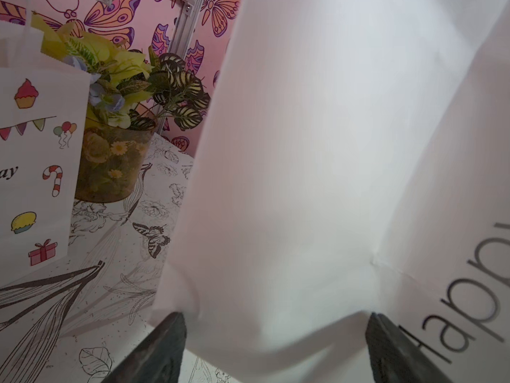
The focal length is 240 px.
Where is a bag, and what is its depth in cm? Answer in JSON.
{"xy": [16, 96], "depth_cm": 21.5}
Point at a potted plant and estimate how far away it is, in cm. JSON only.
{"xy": [121, 123], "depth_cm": 43.9}
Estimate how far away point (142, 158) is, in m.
0.501
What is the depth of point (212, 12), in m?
0.683
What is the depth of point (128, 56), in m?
0.386
